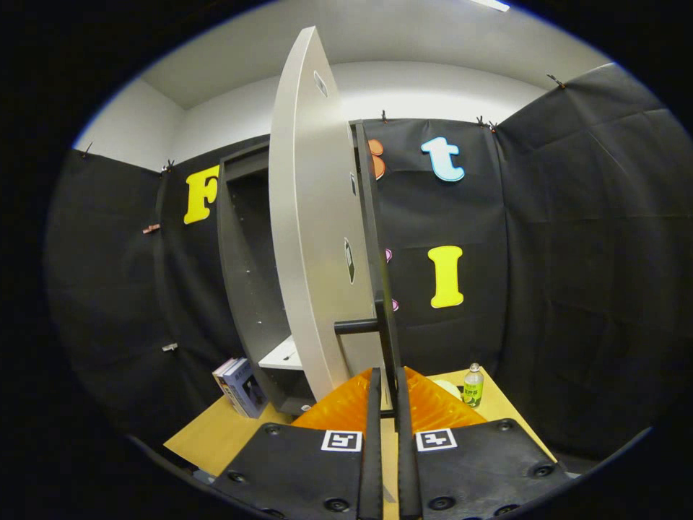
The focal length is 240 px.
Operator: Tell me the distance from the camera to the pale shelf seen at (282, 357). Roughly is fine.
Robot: Looks like 171 mm.
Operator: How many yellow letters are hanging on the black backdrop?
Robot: There are two yellow letters on the backdrop.
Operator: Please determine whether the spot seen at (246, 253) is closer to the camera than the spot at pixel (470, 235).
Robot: Yes.
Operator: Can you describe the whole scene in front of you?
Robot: A tall dark cabinet with a pale door standing open is in front of my black and orange gripper. Black cloth hangs around it with colourful letters attached, and a bottle and some books sit on the light wooden surface below.
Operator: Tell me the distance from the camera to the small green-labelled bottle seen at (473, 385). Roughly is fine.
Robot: That's 157 mm.
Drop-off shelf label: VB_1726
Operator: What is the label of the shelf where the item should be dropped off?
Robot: VB_1726
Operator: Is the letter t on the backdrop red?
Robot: No, the letter t is blue.
